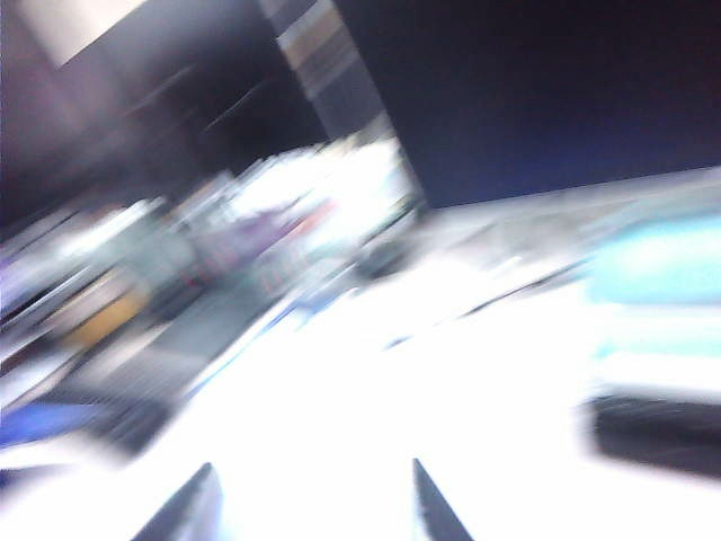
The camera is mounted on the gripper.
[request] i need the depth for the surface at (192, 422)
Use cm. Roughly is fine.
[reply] 68 cm
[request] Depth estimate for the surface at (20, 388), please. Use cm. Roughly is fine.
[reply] 105 cm
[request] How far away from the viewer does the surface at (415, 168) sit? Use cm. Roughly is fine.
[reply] 43 cm
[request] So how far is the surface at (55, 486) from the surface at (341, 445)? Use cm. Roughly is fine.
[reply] 45 cm
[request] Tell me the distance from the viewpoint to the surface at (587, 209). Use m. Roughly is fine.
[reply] 0.57 m
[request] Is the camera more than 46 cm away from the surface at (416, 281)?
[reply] yes
